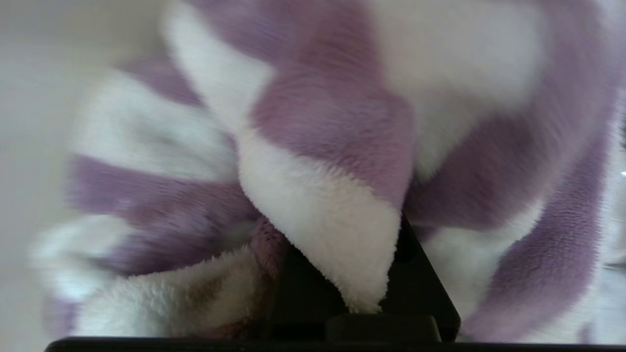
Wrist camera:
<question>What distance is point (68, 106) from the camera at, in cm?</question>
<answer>13.3 centimeters or so.</answer>
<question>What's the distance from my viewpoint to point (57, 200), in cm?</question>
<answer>Somewhere near 13.9 centimeters.</answer>
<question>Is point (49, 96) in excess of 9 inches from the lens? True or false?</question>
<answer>false</answer>
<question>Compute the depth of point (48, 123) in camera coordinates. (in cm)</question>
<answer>13.3 centimeters from the camera.</answer>
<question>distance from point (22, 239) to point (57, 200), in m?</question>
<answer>approx 0.021 meters</answer>
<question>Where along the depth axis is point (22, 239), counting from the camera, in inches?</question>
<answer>It's about 5.3 inches away.</answer>
